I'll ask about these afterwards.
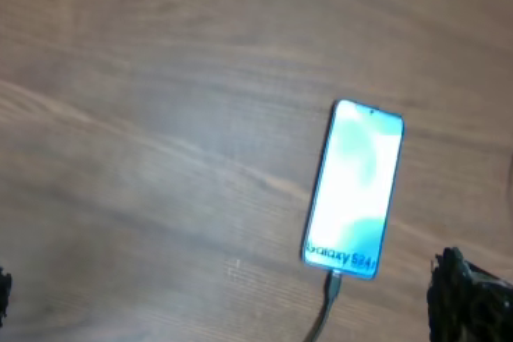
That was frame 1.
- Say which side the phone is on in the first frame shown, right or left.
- right
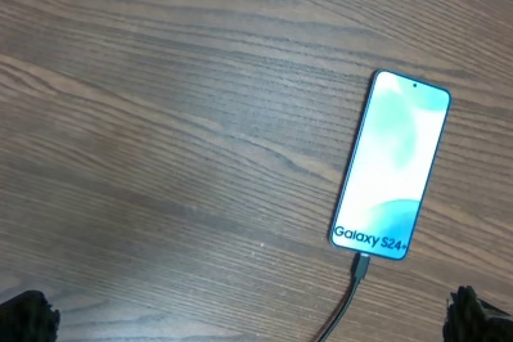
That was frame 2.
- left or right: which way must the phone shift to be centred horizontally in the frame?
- left
